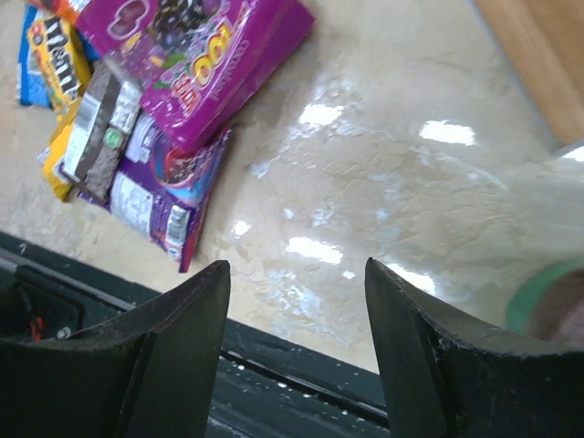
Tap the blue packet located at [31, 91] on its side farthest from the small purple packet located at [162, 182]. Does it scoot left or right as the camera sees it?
Right
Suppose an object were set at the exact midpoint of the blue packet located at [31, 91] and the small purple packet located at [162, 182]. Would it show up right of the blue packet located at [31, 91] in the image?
Yes
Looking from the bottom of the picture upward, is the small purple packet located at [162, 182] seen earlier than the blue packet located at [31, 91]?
Yes
